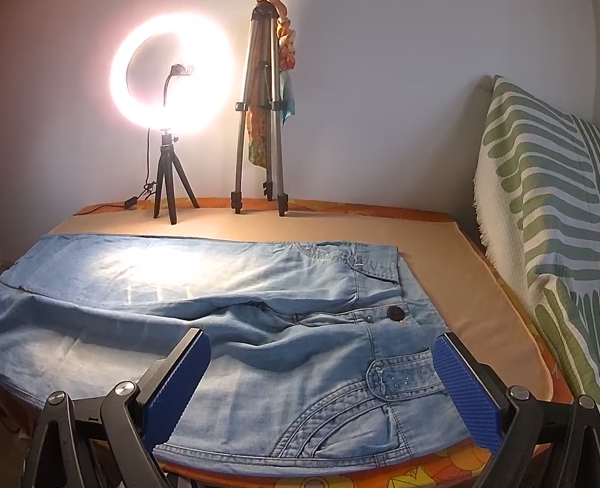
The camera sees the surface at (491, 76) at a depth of 51.3 centimetres.
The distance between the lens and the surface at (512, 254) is 44.5 centimetres.
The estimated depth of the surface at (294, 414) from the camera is 23.0 centimetres.
